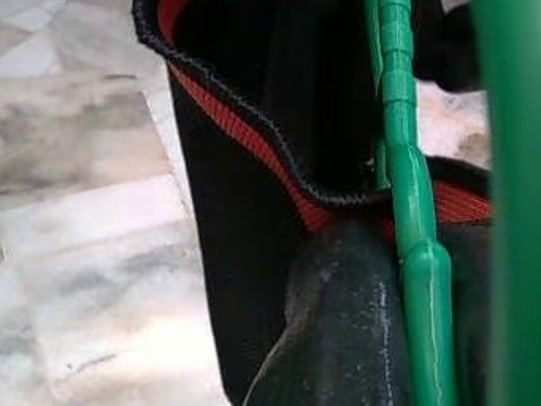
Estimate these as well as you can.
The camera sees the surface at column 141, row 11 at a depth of 0.086 meters.
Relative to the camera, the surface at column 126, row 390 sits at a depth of 0.933 meters.
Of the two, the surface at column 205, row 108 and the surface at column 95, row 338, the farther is the surface at column 95, row 338.
